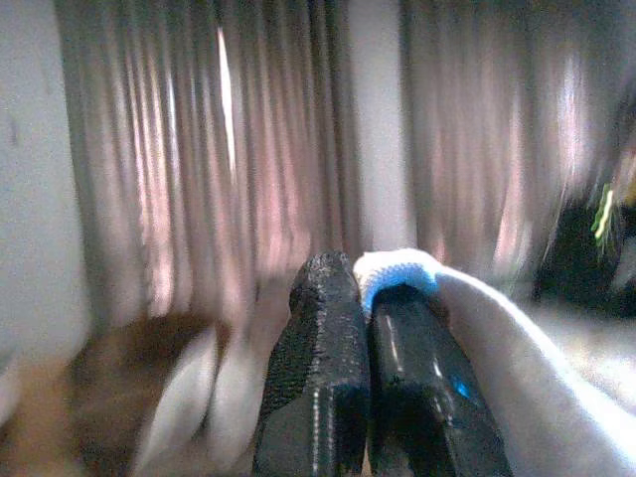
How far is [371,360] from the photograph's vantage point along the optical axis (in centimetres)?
6.7

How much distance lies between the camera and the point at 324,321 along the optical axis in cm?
6.7

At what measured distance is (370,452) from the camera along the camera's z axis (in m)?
0.07

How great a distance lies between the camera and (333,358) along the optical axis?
61 mm

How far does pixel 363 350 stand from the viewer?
2.52 inches

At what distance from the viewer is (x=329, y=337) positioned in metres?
0.06

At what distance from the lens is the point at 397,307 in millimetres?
74
